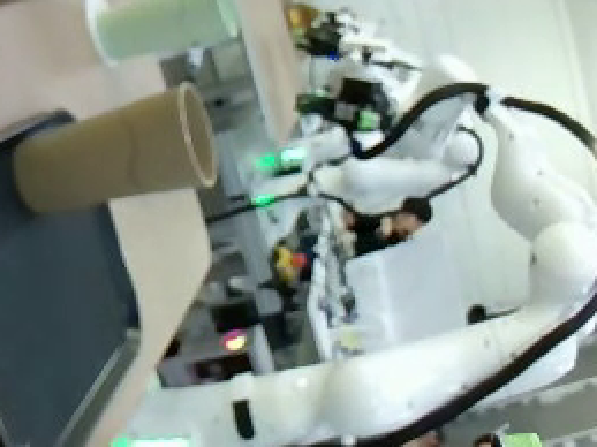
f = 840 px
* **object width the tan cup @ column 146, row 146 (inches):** 3
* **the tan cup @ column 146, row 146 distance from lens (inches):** 26
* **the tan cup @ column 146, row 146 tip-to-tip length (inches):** 7
